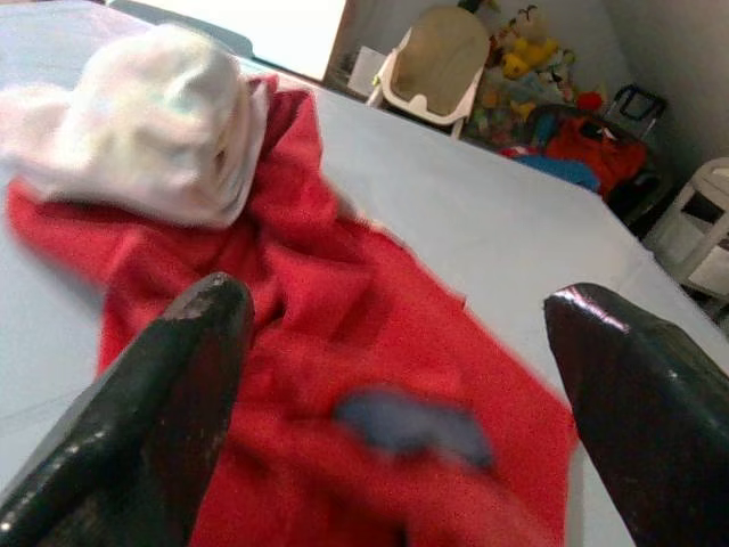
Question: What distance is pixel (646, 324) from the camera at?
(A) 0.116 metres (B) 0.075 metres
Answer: B

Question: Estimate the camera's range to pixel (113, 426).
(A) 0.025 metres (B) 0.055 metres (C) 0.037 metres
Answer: B

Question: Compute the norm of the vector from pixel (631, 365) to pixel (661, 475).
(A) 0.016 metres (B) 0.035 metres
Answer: A

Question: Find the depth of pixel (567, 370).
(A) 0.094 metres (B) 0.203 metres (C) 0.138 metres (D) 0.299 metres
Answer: A

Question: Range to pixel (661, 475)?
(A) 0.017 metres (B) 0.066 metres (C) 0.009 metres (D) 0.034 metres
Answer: B

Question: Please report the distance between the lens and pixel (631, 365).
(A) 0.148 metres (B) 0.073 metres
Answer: B

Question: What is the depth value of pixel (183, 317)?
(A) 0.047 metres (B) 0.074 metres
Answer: B

